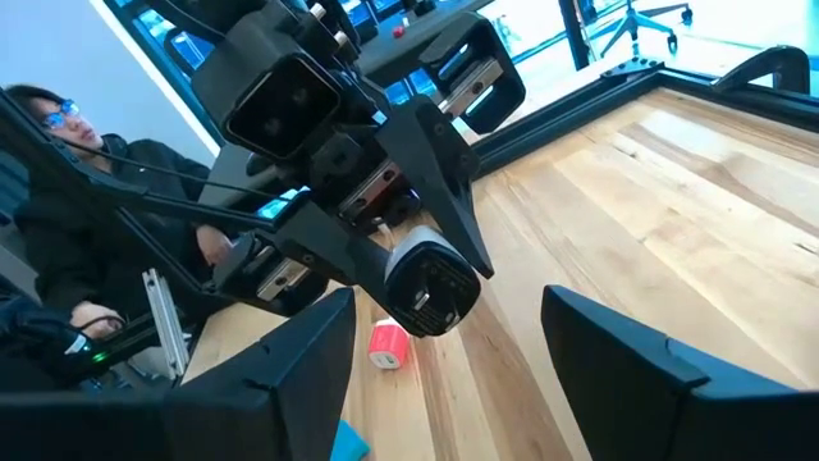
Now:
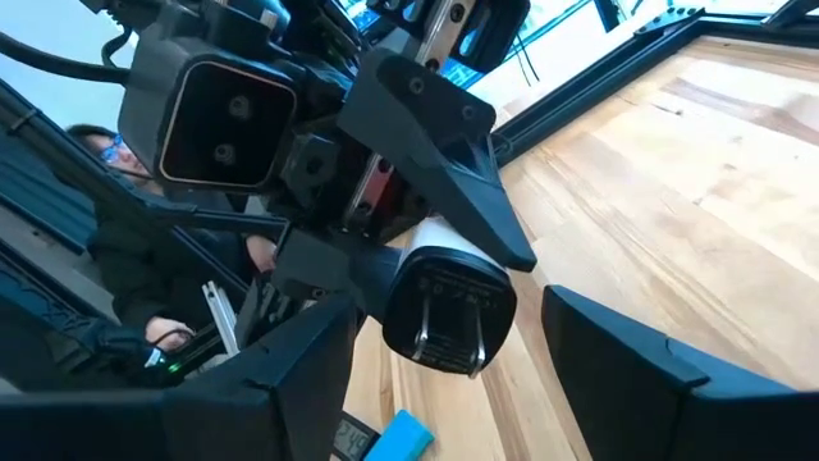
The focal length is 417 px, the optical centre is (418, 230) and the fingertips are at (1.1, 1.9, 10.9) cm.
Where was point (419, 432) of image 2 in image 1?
[355, 442]
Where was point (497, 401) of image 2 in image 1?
[436, 416]
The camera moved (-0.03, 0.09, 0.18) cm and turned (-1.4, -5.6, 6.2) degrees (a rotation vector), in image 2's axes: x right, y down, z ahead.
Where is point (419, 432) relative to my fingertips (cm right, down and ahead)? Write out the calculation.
In image 1: (355, 442)
Lens distortion: small
Without the rotation = (355, 442) rotated by (1.4, 5.6, -6.2) degrees = (419, 431)
Parallax in y = 431 − 432 = -1 px, too small to triangulate
Depth by eye ≈ 32.0 cm
Right of the camera = (x − centre x) × depth ÷ focal length = (419 − 418) × 32.0 ÷ 417 = 0.1 cm
Down from the camera = (y − centre y) × depth ÷ focal length = (432 − 230) × 32.0 ÷ 417 = 15.5 cm
From the fingertips = (right, down, depth) − fingertips = (0.1, 15.5, 32.0) − (1.1, 1.9, 10.9) = (-1.0, 13.6, 21.1) cm
Between the fingers? no
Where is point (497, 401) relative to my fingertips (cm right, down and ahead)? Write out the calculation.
In image 1: (436, 416)
Lens distortion: small
Without the rotation = (436, 416) rotated by (1.4, 5.6, -6.2) degrees = (496, 401)
Parallax in x = 496 − 497 = -1 px, too small to triangulate
Depth by eye ≈ 31.7 cm
Right of the camera = (x − centre x) × depth ÷ focal length = (497 − 418) × 31.7 ÷ 417 = 6.0 cm
Down from the camera = (y − centre y) × depth ÷ focal length = (401 − 230) × 31.7 ÷ 417 = 13.0 cm
From the fingertips = (right, down, depth) − fingertips = (6.0, 13.0, 31.7) − (1.1, 1.9, 10.9) = (4.9, 11.1, 20.8) cm
Between the fingers? no
